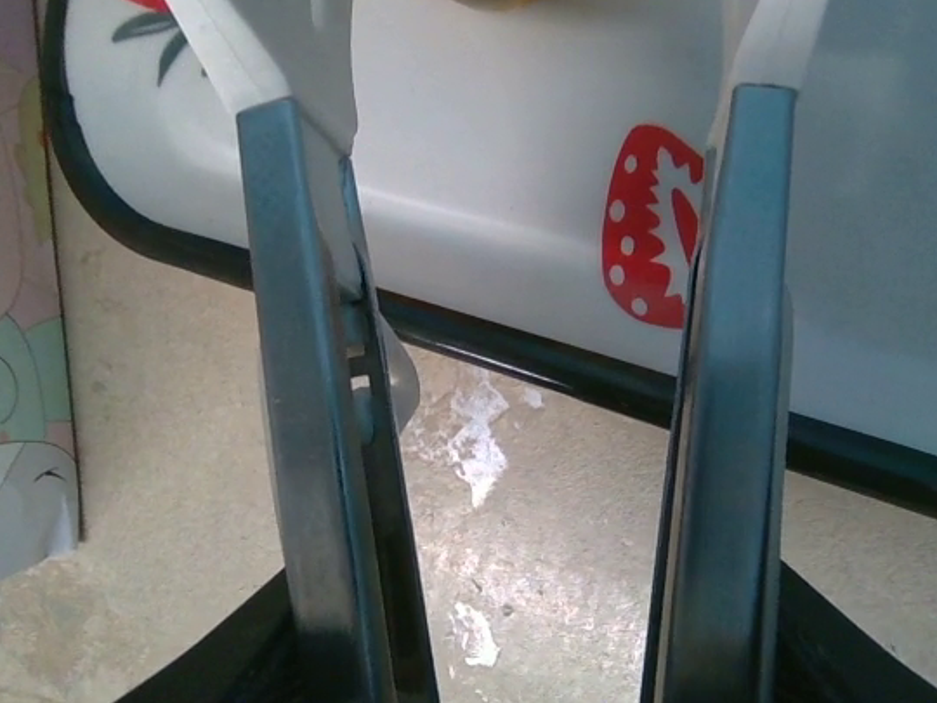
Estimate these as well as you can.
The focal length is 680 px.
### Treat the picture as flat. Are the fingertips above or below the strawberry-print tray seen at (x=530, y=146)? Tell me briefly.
The fingertips appear below the strawberry-print tray seen at (x=530, y=146) in the picture.

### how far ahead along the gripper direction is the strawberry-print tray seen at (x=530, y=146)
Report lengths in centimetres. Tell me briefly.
Around 6.9 cm forward.

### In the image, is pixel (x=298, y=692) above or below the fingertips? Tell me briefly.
In the image, pixel (x=298, y=692) is below the fingertips.

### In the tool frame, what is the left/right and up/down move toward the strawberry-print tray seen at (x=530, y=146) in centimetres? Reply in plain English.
0.1 cm to the left and 4.1 cm up, then it's aligned.

